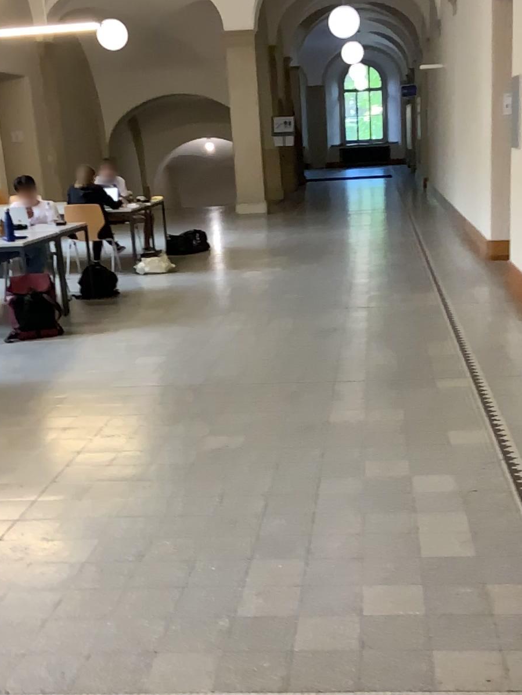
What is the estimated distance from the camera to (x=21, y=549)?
3.50m

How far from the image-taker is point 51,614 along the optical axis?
3.00m

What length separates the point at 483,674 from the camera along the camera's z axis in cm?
249

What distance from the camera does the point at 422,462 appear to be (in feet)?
13.6

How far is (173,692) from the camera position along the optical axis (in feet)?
8.27

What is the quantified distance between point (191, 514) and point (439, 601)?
1.19m

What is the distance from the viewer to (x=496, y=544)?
10.8ft

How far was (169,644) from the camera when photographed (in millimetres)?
2766

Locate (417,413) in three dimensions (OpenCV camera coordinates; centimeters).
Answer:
(81, 35, 476)

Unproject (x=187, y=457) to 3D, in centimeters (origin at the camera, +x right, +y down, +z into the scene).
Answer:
(-35, 52, 438)

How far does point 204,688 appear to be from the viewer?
253 centimetres

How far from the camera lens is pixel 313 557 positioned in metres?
3.28

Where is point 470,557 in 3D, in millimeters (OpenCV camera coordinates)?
(733, 738, 3197)
